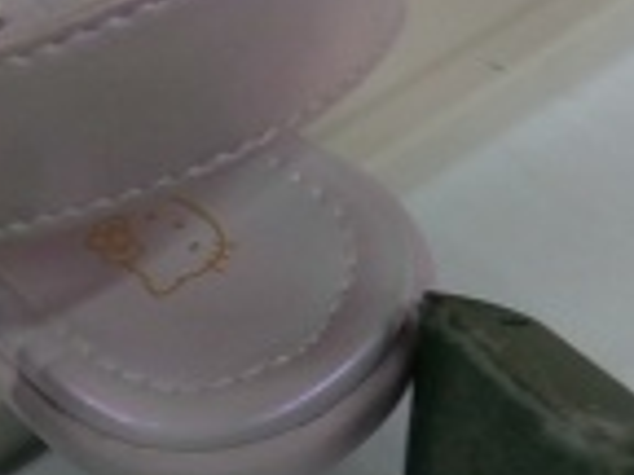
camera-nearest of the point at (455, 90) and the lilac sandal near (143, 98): The lilac sandal near (143, 98)
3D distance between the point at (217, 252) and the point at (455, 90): 7.8cm
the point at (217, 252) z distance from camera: 10.0cm
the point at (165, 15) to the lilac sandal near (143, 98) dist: 0.7cm
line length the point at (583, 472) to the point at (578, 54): 11.6cm
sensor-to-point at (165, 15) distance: 7.9cm
